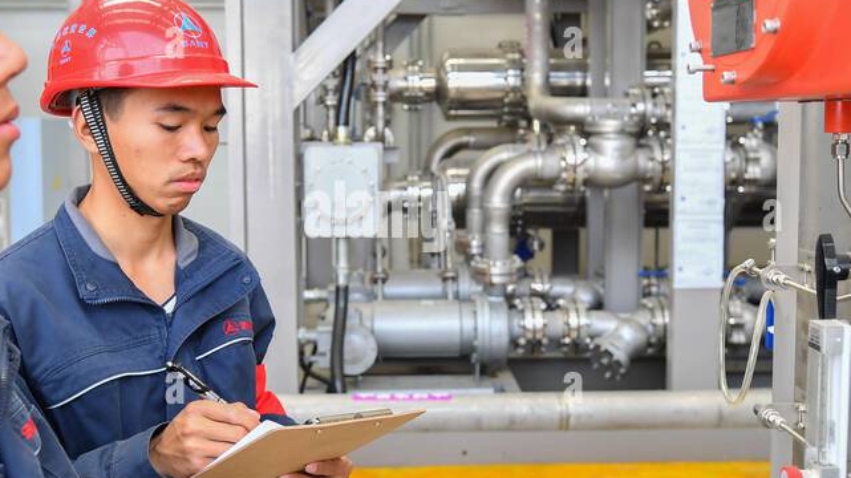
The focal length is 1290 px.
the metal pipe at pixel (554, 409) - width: 0.3 ft
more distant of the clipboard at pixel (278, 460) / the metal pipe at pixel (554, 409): the metal pipe
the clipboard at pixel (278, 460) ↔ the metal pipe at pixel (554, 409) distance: 5.9 ft
